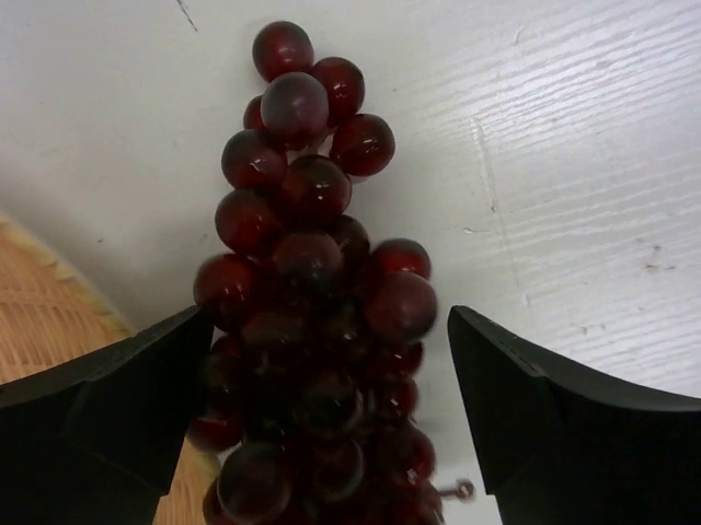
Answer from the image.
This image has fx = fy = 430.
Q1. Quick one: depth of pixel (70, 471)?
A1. 2.9 in from the camera.

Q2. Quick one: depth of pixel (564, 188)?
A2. 5.7 in from the camera.

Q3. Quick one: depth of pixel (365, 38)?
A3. 5.7 in from the camera.

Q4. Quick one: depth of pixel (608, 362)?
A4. 6.1 in from the camera.

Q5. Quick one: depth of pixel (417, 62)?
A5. 5.7 in from the camera.

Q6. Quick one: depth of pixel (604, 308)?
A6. 6.0 in from the camera.

